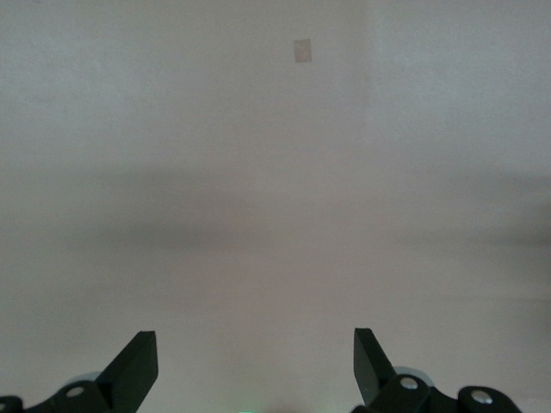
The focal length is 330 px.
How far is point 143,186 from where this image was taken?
0.516 metres

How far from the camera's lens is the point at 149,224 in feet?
1.746

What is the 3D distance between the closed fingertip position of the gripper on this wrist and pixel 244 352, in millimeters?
470

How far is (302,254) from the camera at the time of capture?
540 mm

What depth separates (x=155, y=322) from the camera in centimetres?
57.8

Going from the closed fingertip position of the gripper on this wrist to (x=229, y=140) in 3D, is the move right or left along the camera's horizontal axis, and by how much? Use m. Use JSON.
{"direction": "left", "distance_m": 0.062}

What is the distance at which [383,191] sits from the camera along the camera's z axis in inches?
20.13

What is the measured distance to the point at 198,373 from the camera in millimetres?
605

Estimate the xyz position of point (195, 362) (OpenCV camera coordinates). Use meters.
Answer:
(-0.149, 0.275, 0.599)

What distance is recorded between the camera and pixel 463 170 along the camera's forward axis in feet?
1.643

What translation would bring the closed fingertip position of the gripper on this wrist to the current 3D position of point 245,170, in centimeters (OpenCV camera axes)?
(-3.9, -12.2, 34.3)

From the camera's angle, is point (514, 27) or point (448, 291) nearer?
point (514, 27)

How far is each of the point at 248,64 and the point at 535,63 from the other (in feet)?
1.311

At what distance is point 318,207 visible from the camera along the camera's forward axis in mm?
520

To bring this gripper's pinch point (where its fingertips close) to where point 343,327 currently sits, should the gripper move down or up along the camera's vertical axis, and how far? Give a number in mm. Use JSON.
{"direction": "down", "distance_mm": 140}

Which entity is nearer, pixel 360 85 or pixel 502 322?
pixel 360 85

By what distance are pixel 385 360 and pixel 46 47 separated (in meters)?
0.579

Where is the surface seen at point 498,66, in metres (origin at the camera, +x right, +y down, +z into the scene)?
(0.307, -0.201, 0.462)

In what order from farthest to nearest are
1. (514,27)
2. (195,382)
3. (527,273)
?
(195,382) > (527,273) > (514,27)

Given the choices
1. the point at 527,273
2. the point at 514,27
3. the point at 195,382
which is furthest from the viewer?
the point at 195,382

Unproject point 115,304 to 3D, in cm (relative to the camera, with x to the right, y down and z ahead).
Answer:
(-28.0, 16.2, 57.1)

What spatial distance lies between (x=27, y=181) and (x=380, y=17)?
578 mm

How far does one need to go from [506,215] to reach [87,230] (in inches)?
26.27

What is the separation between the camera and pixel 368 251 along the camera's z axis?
537mm

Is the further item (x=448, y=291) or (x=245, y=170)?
(x=448, y=291)

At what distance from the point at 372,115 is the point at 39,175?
1.695 feet

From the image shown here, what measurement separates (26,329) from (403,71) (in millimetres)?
755
